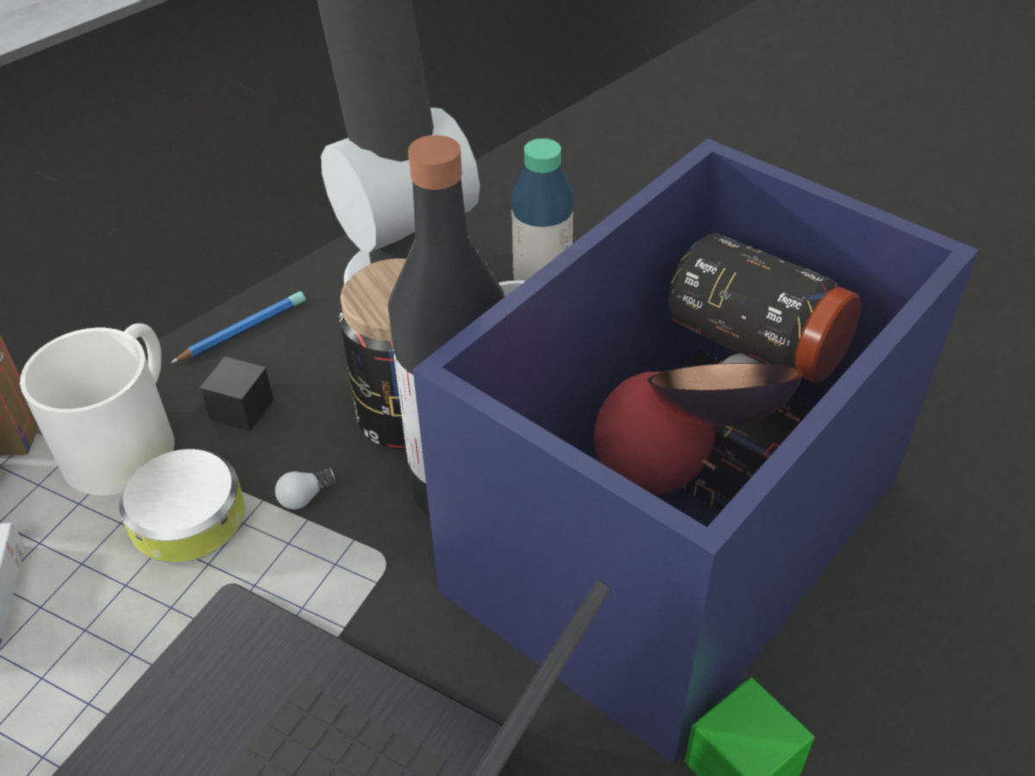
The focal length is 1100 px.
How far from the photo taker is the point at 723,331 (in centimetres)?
73.9

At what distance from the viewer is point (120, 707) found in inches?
27.58

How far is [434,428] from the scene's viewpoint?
2.097 ft

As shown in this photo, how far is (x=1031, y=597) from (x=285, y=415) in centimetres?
57.5

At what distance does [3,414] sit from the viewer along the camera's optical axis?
2.735ft

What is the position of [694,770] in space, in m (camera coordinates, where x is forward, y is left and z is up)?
(0.675, -0.109, -0.235)

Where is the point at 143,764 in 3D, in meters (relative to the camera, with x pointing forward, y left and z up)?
(0.673, 0.230, -0.231)

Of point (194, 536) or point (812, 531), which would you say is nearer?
point (812, 531)

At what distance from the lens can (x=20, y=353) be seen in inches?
47.24

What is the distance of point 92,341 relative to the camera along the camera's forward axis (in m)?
0.838

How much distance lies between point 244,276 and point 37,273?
0.895 feet

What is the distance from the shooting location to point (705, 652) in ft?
1.984

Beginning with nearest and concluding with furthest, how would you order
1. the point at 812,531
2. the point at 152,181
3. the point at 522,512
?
the point at 522,512 → the point at 812,531 → the point at 152,181

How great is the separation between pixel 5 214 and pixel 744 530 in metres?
0.875

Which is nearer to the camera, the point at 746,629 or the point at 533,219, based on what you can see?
the point at 746,629

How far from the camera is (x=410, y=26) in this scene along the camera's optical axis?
2.659ft

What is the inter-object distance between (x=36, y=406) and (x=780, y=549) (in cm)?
52.0
